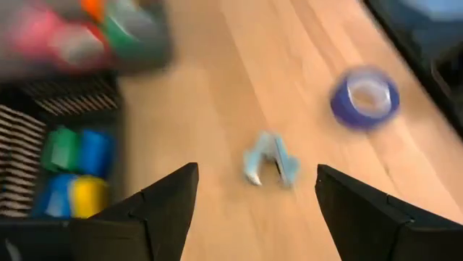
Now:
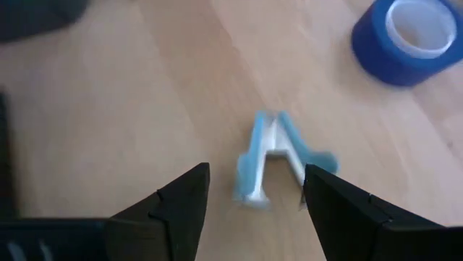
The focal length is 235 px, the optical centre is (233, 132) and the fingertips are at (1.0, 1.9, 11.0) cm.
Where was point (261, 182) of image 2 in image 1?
[256, 170]
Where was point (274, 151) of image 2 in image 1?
[268, 153]
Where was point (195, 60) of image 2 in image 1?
[231, 99]
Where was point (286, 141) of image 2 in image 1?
[276, 149]
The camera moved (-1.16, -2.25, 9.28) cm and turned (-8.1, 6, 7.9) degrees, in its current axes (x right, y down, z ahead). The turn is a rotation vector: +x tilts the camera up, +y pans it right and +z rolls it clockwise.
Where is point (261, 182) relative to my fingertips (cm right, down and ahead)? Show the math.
Match in image 1: (256, 170)
Lens distortion: small
With the camera's turn undone = (256, 170) rotated by (8.1, -6, -7.9) degrees = (234, 135)
Disparity in y = 135 − 182 = -47 px
Pixels from centre = 135 − 132 = 3 px
Depth = (focal length × move down − pixels from centre × move ahead) ÷ disparity = (235 × (-2.25) − 3 × 9.28) ÷ (-47) = (-528.75 − 27.84) ÷ (-47) = -556.59 ÷ (-47) = 11.8 cm
Right of the camera = (x − centre x) × depth ÷ focal length = (261 − 233) × 11.8 ÷ 235 = 1.4 cm
Down from the camera = (y − centre y) × depth ÷ focal length = (182 − 132) × 11.8 ÷ 235 = 2.5 cm
Offset = (right, down, depth) − fingertips = (1.4, 2.5, 11.8) − (1.0, 1.9, 11.0) = (0.4, 0.6, 0.8) cm
Is that point where the fingertips would close? maybe
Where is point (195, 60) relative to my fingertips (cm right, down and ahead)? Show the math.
Match in image 1: (231, 99)
Lens distortion: small
With the camera's turn undone = (231, 99) rotated by (8.1, -6, -7.9) degrees = (199, 66)
Disparity in y = 66 − 60 = 6 px, too small to triangulate
Estimated depth ≈ 15.1 cm
Right of the camera = (x − centre x) × depth ÷ focal length = (195 − 233) × 15.1 ÷ 235 = -2.4 cm
Down from the camera = (y − centre y) × depth ÷ focal length = (60 − 132) × 15.1 ÷ 235 = -4.6 cm
Offset = (right, down, depth) − fingertips = (-2.4, -4.6, 15.1) − (1.0, 1.9, 11.0) = (-3.4, -6.5, 4.1) cm
Is that point where the fingertips would close? no
